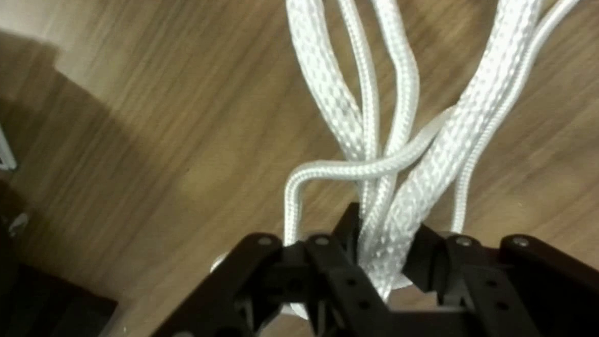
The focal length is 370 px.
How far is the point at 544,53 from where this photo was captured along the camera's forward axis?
0.635 feet

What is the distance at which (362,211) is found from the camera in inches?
6.01

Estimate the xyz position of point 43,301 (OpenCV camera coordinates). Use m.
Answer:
(-0.160, 0.083, 0.235)

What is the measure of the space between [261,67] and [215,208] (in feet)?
0.289

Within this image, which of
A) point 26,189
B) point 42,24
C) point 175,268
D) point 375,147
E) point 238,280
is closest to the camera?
point 238,280

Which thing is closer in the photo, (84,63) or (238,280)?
(238,280)

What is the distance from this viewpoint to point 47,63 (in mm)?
182

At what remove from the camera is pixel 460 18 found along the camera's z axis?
18.4cm

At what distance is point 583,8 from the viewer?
18.5 cm

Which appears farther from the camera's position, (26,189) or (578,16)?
(26,189)

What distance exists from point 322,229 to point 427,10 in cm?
12.1

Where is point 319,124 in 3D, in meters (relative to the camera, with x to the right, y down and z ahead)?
(0.011, -0.024, 0.203)

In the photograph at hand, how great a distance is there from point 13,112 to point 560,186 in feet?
1.024

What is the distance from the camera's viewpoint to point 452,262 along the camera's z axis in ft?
0.388

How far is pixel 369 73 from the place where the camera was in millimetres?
177

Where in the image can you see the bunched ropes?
(450, 150)

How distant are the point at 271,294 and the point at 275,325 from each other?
172mm

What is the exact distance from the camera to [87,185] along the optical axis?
21.2cm
